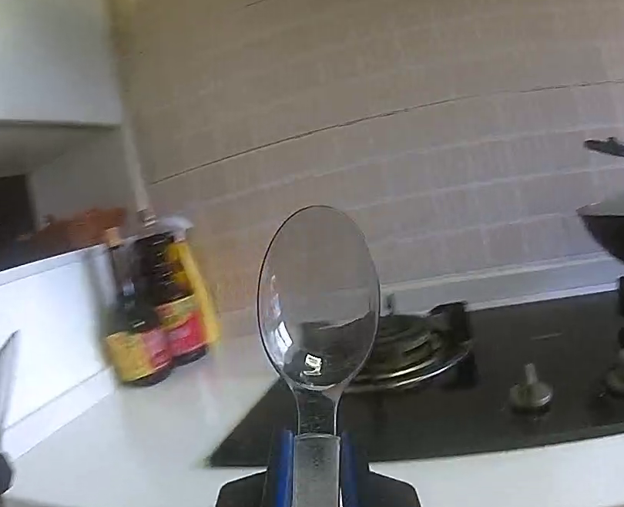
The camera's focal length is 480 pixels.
The depth of the spot at pixel (463, 225) is 81.8 centimeters.
In the real scene, the spot at pixel (127, 462) and the spot at pixel (463, 225) are separated by 65.8 centimeters, point to point.
As the crow flies, the spot at pixel (296, 53) to the spot at pixel (432, 489) is 78.6 centimeters.
Along the camera's viewing axis, the spot at pixel (175, 445) is 49.1 centimeters out.
